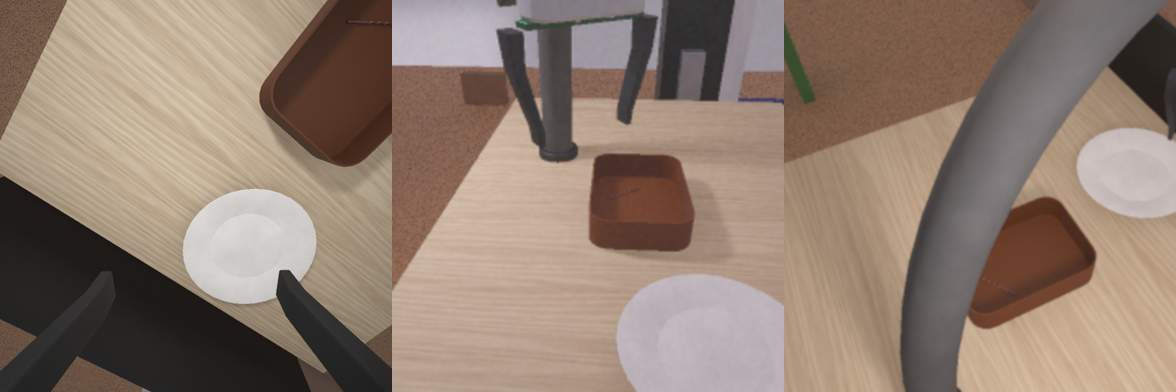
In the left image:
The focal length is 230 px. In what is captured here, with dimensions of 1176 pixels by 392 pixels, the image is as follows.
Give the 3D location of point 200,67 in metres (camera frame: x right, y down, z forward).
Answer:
(0.006, -0.183, 0.325)

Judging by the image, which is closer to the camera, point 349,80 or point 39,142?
point 349,80

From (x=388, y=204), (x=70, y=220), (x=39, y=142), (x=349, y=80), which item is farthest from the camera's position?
(x=70, y=220)

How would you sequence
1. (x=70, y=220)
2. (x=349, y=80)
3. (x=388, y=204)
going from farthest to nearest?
(x=70, y=220)
(x=388, y=204)
(x=349, y=80)

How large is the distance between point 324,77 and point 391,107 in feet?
0.344

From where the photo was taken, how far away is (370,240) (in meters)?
0.420

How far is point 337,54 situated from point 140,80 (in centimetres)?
27.9

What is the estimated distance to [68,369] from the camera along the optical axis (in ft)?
6.186

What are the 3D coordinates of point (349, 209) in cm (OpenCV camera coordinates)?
(26.8, 2.3, 39.9)

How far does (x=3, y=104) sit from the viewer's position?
3.946 ft

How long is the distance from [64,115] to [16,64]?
1184 mm

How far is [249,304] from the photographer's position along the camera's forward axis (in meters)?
0.470

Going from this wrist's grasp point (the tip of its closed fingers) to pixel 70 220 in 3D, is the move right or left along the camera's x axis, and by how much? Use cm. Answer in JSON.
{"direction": "left", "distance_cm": 26.2}

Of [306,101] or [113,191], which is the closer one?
[306,101]

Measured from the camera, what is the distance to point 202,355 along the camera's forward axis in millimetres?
425

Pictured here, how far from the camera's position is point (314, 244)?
1.315 feet

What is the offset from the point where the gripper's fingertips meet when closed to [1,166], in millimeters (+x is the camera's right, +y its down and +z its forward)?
(-316, -99, 240)

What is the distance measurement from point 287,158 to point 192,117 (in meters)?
0.167

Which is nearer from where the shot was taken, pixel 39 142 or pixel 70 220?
pixel 39 142

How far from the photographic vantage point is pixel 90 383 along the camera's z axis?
1944 millimetres

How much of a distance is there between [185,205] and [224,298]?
0.201 m

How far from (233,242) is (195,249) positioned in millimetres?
70

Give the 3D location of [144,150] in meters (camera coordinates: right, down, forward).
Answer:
(-0.082, -0.072, 0.364)

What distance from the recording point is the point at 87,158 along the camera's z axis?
36.8 cm

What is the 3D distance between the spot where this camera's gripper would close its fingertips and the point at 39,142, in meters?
0.361

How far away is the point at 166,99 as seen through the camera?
0.339m
